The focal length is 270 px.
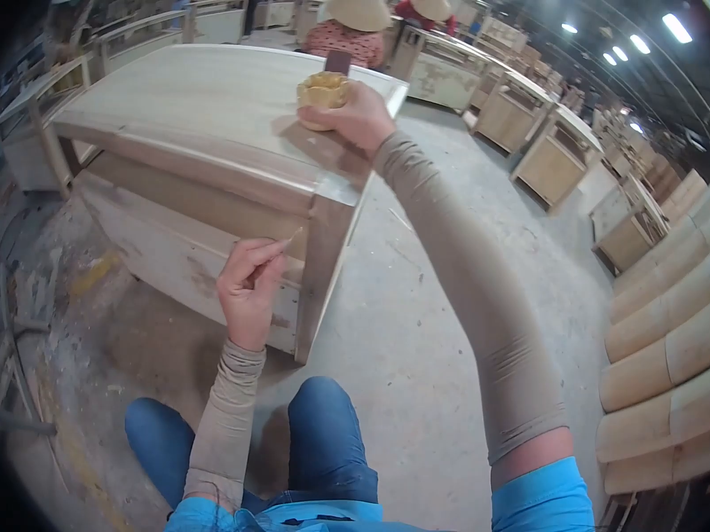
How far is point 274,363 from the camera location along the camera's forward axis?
75.3cm

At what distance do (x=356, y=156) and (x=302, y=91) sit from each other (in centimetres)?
10.3

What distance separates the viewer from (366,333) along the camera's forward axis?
0.96m

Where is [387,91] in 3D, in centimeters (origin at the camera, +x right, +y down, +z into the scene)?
(5.6, -32.9, 43.7)

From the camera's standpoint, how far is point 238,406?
270 millimetres

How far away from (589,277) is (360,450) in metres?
2.03

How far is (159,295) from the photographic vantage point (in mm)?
847

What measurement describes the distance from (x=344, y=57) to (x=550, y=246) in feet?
6.19

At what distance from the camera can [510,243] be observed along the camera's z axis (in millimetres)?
1370

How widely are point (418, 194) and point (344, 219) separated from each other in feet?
0.24

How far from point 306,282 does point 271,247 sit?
127mm

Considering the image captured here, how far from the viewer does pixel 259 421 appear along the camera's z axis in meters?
0.69

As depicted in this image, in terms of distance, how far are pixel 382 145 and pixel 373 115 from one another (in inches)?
1.54

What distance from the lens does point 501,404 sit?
0.18 metres

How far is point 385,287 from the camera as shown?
108.5 cm

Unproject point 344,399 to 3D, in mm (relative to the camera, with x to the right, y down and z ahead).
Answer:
(-28, 305, 570)

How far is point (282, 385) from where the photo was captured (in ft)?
2.54

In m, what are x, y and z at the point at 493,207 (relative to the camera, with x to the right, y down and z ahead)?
(0.865, -0.361, 1.520)
